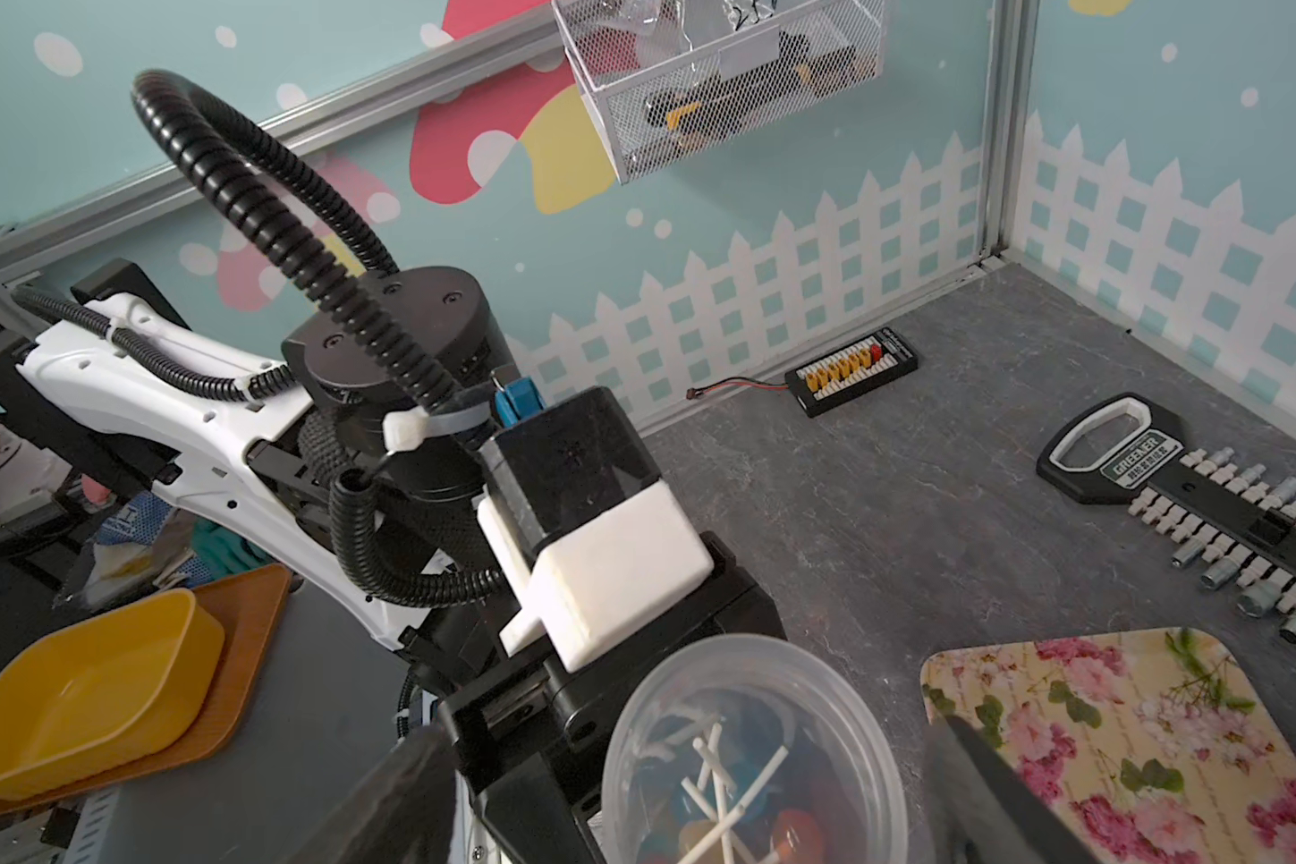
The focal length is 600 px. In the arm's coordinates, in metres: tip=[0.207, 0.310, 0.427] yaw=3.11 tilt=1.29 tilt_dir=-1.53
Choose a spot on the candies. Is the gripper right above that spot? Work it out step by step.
Candies: at (735, 851)
Spot straight below the gripper: (718, 827)
Gap right in the image ≈ 0.002 m
Gap up in the image ≈ -0.003 m
Image right, in the arm's axes = (cos(yaw), sin(yaw)) = (cos(3.11), sin(3.11)) = (-1.000, 0.032)
Image up, in the arm's axes = (-sin(yaw), cos(yaw)) = (-0.032, -1.000)
Move = gap right × image right + gap up × image up = 0.002 × (-1.000, 0.032) + (-0.003) × (-0.032, -1.000) = (-0.002, 0.003) m
Goal = tip + move = (0.207, 0.310) + (-0.002, 0.003) = (0.205, 0.313) m
Length of the move = √((-0.002)² + 0.003²) = 0.004 m
Lined up (within 0.02 m)? 0.004 < 0.02, so yes
